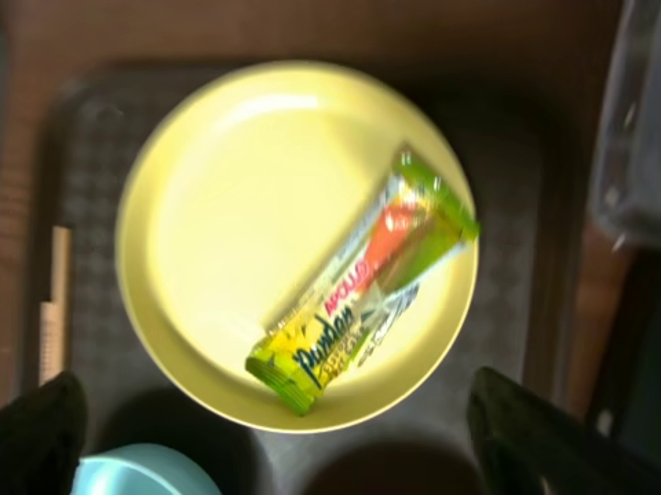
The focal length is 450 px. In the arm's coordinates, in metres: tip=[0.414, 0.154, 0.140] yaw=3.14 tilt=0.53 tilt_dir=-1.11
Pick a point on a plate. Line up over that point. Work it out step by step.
Plate: at (265, 160)
Going straight down, the gripper lands at: (337, 326)
Error right in the image ≈ -0.040 m
Error up in the image ≈ 0.088 m
Image right, in the arm's axes = (cos(yaw), sin(yaw)) = (cos(3.14), sin(3.14)) = (-1.000, 0.002)
Image up, in the arm's axes = (-sin(yaw), cos(yaw)) = (-0.002, -1.000)
Move = error right · image right + error up · image up = -0.040 · (-1.000, 0.002) + 0.088 · (-0.002, -1.000) = (0.040, -0.088) m
New position = tip + move = (0.414, 0.154) + (0.040, -0.088) = (0.454, 0.066) m
Length of the move = √(0.040² + (-0.088)²) = 0.097 m
Already lined up (within 0.02 m)? 0.097 ≥ 0.02, so no
